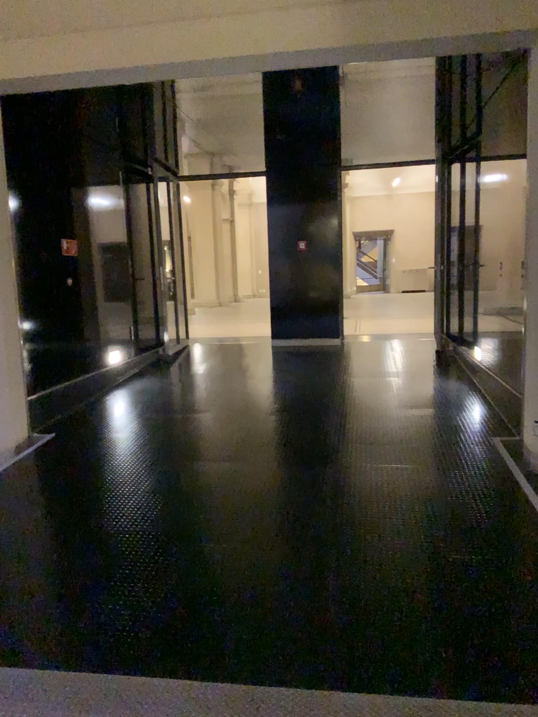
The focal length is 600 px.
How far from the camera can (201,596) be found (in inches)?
106

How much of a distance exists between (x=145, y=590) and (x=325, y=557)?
34.5 inches

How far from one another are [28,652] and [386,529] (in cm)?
180

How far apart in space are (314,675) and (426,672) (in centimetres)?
41

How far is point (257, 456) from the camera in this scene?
423 centimetres

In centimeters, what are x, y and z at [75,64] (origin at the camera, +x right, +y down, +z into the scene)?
(-140, -208, 433)

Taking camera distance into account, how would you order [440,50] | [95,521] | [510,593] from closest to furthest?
[510,593] < [95,521] < [440,50]

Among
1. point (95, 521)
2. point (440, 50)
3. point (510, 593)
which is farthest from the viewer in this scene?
point (440, 50)

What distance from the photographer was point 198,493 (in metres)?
3.74

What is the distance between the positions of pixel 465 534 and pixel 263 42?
11.2 ft

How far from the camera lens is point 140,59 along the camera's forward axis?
14.0 ft

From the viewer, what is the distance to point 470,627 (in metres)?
2.38

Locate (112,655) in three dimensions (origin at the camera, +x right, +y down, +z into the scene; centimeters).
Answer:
(-61, 119, 233)

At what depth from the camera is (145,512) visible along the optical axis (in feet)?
11.6

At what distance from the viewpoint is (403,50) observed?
4055 mm

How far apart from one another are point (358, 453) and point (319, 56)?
276 centimetres

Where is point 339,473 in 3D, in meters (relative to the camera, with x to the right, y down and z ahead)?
(0.47, 0.81, 3.91)

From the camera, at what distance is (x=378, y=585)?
2693 millimetres

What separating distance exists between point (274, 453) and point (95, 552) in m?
1.54

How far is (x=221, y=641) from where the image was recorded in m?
2.37

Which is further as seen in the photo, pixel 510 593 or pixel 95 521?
pixel 95 521

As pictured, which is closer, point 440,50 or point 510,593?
point 510,593
